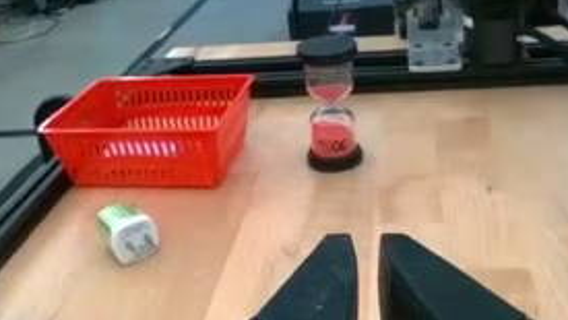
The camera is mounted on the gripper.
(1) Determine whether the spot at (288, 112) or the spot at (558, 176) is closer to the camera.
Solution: Looks like the spot at (558, 176).
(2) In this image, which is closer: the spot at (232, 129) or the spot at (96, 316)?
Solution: The spot at (96, 316), by the look of it.
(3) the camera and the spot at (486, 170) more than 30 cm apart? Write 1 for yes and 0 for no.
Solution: 1
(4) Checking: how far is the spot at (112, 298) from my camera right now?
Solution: Roughly 42.2 cm.
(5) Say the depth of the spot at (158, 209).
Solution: Maybe 51.1 cm.
